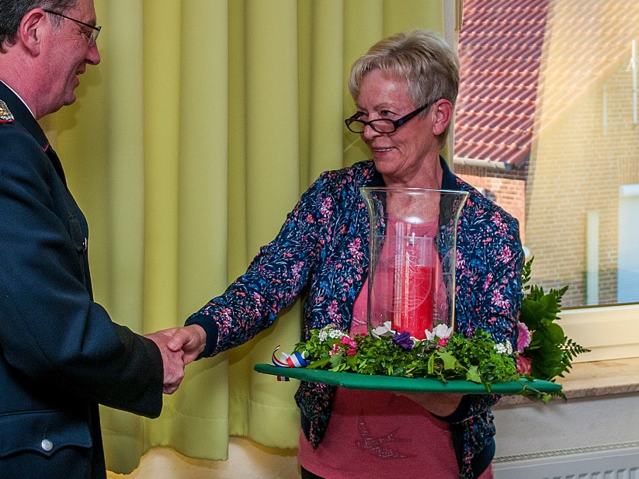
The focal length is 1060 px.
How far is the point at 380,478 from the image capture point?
206 cm

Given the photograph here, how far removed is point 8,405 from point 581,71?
1.93m

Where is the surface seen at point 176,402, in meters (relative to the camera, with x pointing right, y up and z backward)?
(-0.31, -0.35, -2.30)

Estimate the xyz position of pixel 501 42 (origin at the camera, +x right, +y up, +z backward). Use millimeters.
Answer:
(499, 542, -2911)

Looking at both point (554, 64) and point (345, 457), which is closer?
point (345, 457)

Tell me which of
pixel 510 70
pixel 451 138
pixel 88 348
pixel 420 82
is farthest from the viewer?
pixel 510 70

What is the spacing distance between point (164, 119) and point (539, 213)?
3.96 feet

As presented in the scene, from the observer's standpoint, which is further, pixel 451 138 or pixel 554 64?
pixel 554 64

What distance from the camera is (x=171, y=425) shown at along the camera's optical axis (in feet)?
7.60

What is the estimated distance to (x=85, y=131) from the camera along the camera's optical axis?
2.17 m

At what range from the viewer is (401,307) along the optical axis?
180 cm

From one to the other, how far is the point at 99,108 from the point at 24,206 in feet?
1.88

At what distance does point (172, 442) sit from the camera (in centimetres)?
232

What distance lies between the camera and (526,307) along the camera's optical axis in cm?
235

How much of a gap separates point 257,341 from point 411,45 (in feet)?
2.44

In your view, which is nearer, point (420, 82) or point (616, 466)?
point (420, 82)

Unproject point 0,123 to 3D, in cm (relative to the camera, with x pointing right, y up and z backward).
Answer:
(-51, 18, -168)

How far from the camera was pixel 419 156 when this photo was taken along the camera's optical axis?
2.13 metres

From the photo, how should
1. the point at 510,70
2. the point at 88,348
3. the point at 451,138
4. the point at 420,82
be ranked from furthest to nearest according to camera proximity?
1. the point at 510,70
2. the point at 451,138
3. the point at 420,82
4. the point at 88,348

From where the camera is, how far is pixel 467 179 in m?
2.93

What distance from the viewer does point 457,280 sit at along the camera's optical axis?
6.78ft

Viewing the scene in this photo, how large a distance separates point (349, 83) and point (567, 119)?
39.2 inches

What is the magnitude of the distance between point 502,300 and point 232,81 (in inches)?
30.3
